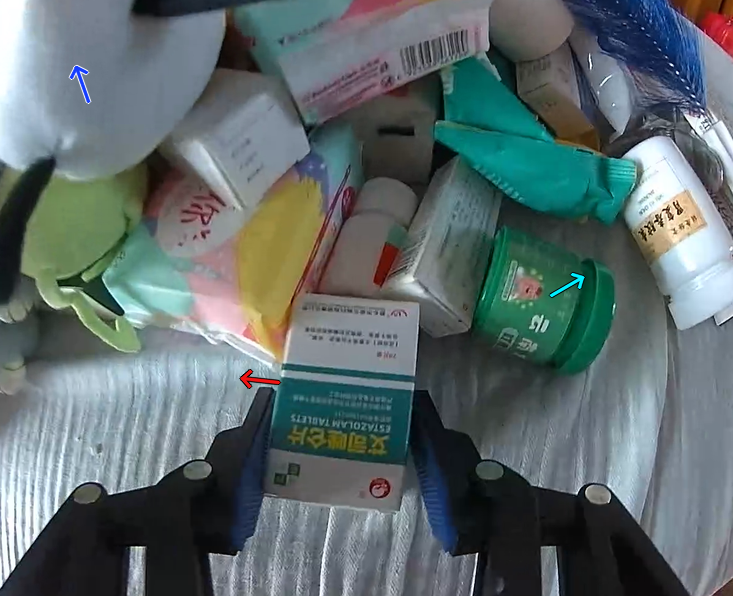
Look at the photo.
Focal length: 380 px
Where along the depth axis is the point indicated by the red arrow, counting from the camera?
~12.3 cm
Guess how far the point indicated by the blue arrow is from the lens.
~4.4 cm
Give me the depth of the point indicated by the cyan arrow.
~10.1 cm
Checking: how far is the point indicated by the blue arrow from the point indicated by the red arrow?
~10.7 cm
